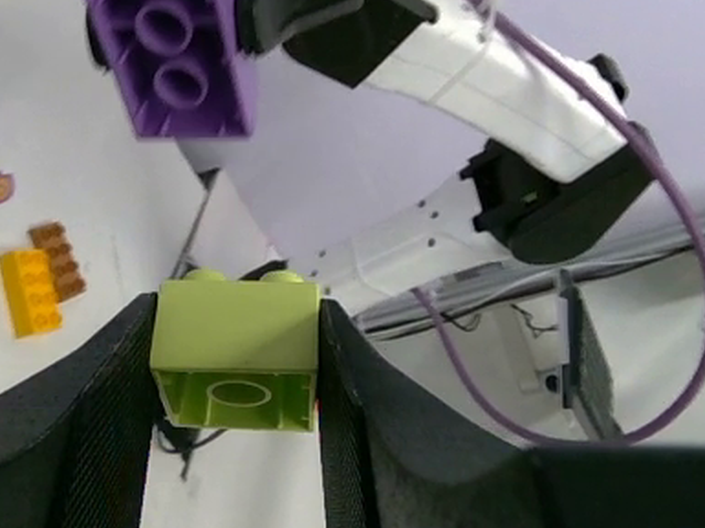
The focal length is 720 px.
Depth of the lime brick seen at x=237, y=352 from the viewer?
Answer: approx. 13.1 centimeters
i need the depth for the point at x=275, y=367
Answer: approx. 13.0 centimeters
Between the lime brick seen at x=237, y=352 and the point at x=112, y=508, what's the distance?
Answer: approx. 3.6 centimeters
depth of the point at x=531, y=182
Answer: approx. 51.1 centimeters
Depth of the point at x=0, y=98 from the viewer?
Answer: approx. 56.0 centimeters
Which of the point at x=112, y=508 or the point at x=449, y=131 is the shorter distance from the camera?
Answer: the point at x=112, y=508
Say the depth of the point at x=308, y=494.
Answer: approx. 91.1 centimeters
